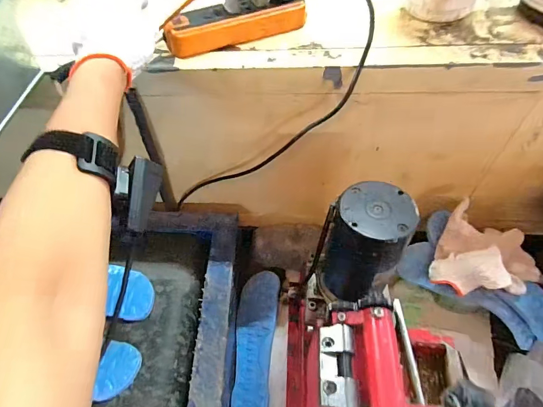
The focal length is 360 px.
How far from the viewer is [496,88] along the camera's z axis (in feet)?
1.54

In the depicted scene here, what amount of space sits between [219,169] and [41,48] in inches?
11.44

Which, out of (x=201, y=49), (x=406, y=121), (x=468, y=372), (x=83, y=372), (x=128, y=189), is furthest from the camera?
(x=468, y=372)

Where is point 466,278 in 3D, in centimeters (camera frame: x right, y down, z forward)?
(27.4, 10.7, 54.4)

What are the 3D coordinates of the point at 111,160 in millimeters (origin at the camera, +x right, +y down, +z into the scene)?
(-122, -33, 266)

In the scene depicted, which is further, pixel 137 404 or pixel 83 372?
pixel 137 404

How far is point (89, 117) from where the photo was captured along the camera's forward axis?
27.5cm

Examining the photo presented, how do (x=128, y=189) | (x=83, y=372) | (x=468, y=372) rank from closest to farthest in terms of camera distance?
1. (x=83, y=372)
2. (x=128, y=189)
3. (x=468, y=372)

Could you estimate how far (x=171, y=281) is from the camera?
0.57 meters

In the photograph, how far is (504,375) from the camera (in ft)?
1.95

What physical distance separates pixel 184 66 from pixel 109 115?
19.2 centimetres

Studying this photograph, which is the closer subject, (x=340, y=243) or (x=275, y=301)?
(x=340, y=243)

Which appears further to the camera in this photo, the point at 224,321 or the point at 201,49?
the point at 224,321

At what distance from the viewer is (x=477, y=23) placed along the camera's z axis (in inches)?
19.75

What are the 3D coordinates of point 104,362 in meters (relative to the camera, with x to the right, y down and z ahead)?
(-0.231, 0.218, 0.477)

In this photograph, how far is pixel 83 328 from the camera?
201 mm

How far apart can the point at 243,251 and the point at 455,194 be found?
0.39 meters

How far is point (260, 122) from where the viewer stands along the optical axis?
1.709ft

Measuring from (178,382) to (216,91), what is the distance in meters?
0.40

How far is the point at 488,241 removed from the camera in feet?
1.89

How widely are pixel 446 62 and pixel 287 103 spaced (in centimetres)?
19.1

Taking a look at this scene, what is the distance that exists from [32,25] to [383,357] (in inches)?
25.10

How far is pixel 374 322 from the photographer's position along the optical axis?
39.3cm
